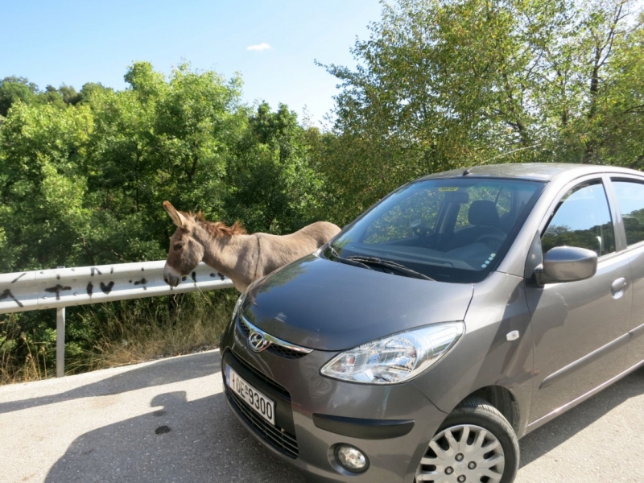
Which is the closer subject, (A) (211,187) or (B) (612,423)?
(B) (612,423)

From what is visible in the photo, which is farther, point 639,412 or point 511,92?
point 511,92

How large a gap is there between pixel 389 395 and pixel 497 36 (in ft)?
22.8

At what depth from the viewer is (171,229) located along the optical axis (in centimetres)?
1123

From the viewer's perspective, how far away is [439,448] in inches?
78.4

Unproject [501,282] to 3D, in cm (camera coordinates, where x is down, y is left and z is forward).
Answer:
(23, -101, 224)

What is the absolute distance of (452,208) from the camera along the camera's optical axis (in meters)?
3.15

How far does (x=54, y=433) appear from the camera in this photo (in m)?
2.90

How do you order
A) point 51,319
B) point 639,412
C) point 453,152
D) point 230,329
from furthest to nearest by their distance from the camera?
point 51,319, point 453,152, point 639,412, point 230,329

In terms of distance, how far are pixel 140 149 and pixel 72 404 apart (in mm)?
8625

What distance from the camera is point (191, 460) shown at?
2.55 metres

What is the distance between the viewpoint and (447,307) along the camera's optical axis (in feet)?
6.79

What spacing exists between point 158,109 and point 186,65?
4490 mm

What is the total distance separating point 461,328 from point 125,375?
336cm

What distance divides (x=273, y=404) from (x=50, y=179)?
9.75m

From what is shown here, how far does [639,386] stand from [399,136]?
514 cm

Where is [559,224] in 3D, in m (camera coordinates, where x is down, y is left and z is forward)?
(-0.11, -1.60, 2.67)

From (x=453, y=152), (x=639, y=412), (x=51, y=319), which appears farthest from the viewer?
(x=51, y=319)

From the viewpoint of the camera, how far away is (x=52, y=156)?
10.6 metres

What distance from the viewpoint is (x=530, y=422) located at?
7.84 feet

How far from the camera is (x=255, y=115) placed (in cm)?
1216

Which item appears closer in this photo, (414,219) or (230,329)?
(230,329)

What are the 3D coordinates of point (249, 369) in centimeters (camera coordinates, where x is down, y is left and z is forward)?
(76, 43, 233)
